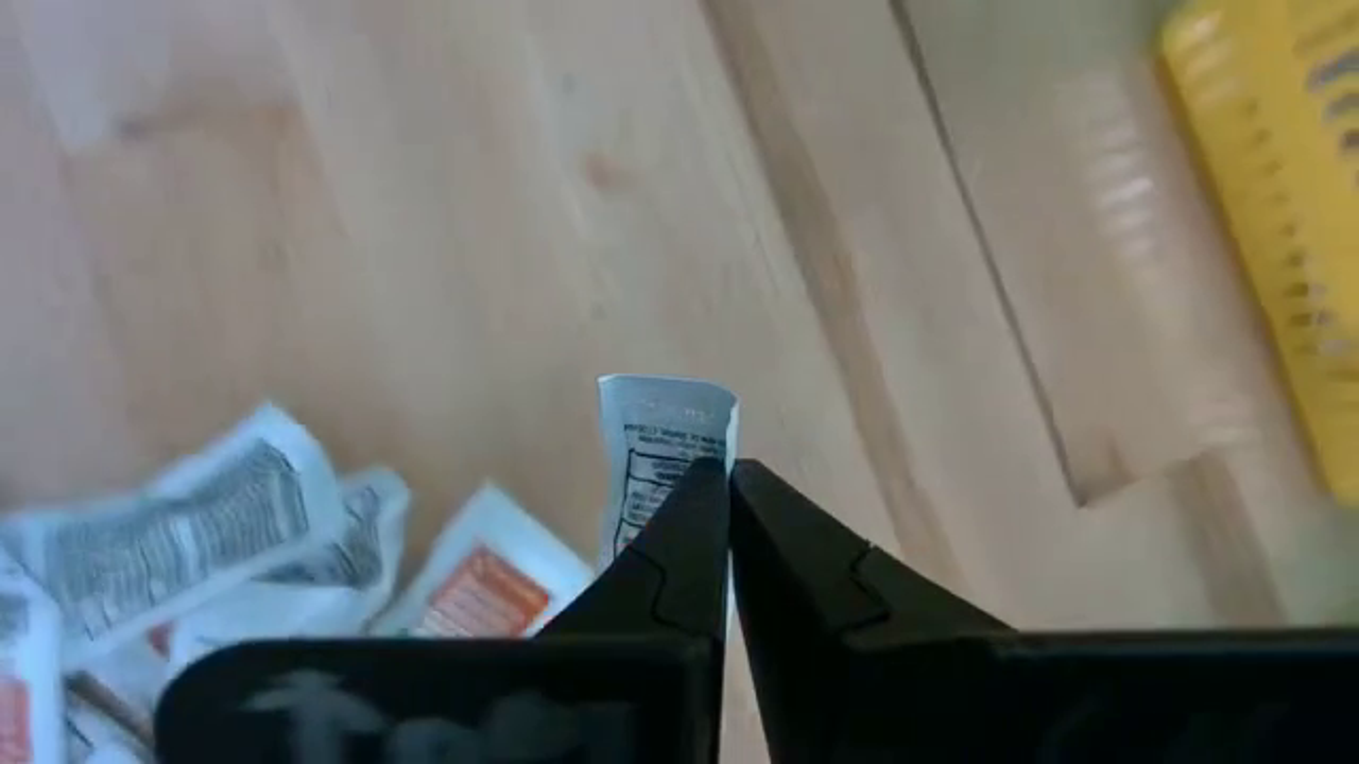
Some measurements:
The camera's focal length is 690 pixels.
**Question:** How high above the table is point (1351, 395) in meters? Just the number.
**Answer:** 0.018

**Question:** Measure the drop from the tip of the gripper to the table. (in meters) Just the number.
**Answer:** 0.038

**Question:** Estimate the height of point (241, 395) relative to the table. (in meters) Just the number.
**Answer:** 0.000

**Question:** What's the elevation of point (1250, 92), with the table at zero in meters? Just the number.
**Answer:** 0.022

